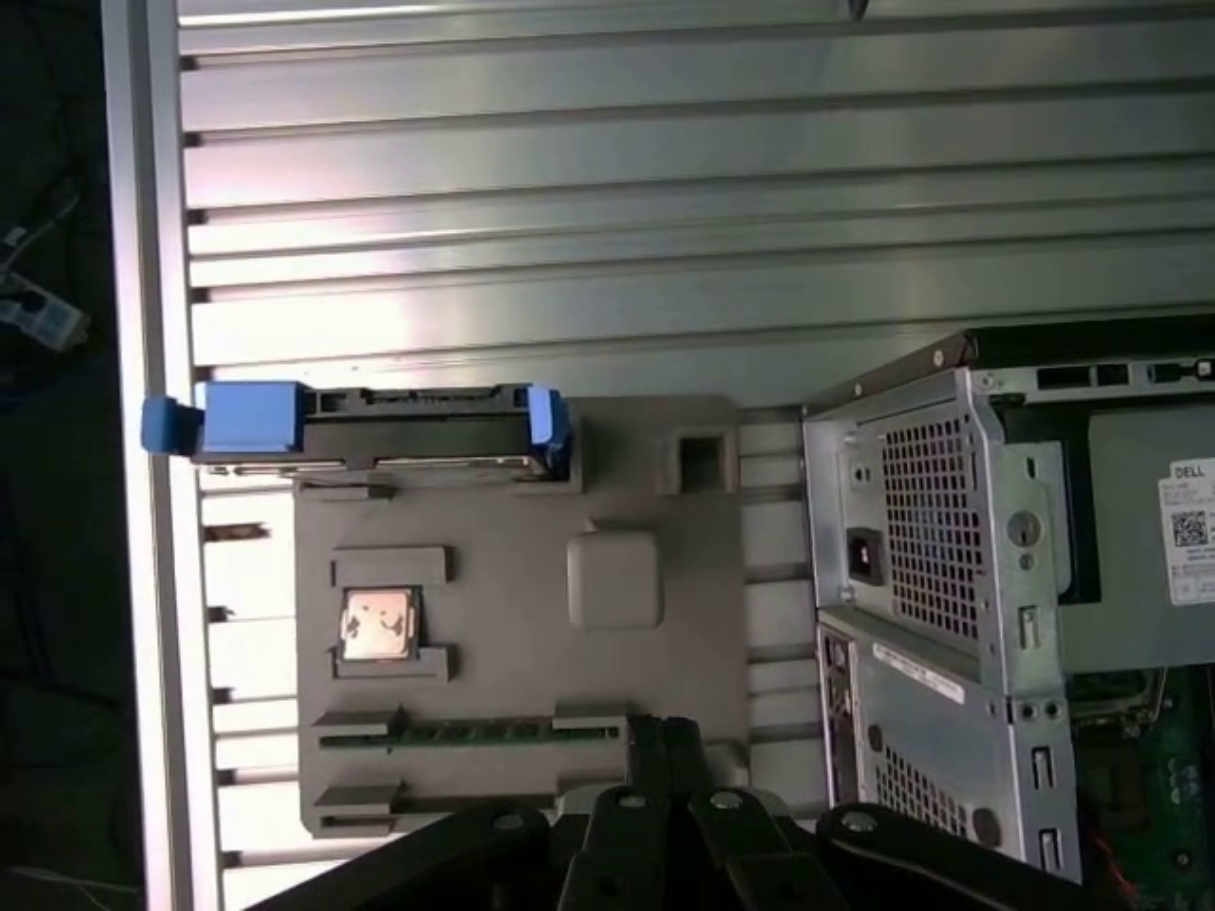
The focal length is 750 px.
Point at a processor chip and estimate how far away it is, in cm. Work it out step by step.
Position in the image: (376, 617)
Opposite edges: (342, 624), (416, 624)
Span in the image = 416 - 342 = 74 px
Real span: about 3.5 cm
Distance from the camera = focal length * real span / span in the image = 750 * 3.5 / 74 = 35.5 cm
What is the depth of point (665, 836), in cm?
10.3
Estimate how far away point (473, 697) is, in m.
0.36
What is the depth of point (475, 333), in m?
0.38
